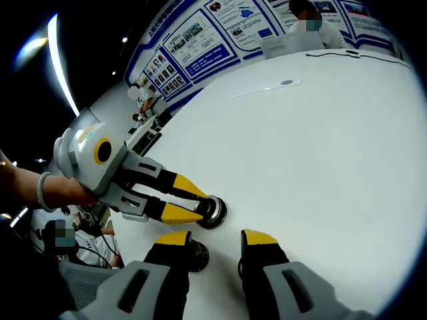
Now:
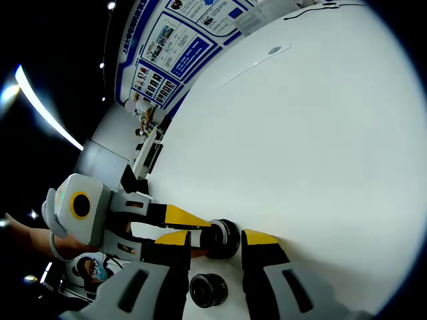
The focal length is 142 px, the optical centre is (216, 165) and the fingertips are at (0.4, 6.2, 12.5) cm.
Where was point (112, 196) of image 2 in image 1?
[127, 155]
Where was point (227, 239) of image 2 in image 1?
[217, 214]
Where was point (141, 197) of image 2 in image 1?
[154, 162]
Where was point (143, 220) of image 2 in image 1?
[149, 183]
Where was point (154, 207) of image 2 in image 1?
[165, 173]
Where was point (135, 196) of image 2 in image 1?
[148, 160]
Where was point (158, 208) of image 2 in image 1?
[168, 175]
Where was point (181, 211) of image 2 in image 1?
[189, 182]
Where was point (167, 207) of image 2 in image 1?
[177, 176]
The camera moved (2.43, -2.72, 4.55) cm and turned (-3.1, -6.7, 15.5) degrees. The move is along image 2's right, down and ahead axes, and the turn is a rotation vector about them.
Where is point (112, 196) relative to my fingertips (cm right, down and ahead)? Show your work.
In image 1: (127, 155)
Lens distortion: too large to triangulate
Estimated depth ≈ 13.5 cm
Right of the camera ≈ -12.5 cm
Down from the camera ≈ 3.8 cm
Offset = (right, down, depth) − fingertips = (-12.5, 3.8, 13.5) − (0.4, 6.2, 12.5) = (-12.9, -2.4, 1.0) cm
Is that point where the fingertips would close? no
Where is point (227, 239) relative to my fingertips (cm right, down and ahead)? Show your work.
In image 1: (217, 214)
Lens distortion: too large to triangulate
Estimated depth ≈ 11.3 cm
Right of the camera ≈ 1.0 cm
Down from the camera ≈ 6.6 cm
Offset = (right, down, depth) − fingertips = (1.0, 6.6, 11.3) − (0.4, 6.2, 12.5) = (0.6, 0.4, -1.2) cm
Is that point where the fingertips would close? yes
